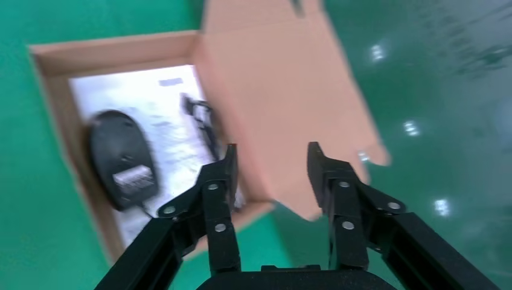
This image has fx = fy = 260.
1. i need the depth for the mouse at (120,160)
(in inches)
approx. 10.8 inches
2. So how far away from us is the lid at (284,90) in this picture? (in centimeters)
approx. 36.8 centimeters
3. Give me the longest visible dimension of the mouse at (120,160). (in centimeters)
approx. 10.6 centimeters
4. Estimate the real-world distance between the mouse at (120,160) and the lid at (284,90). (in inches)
approx. 8.8 inches
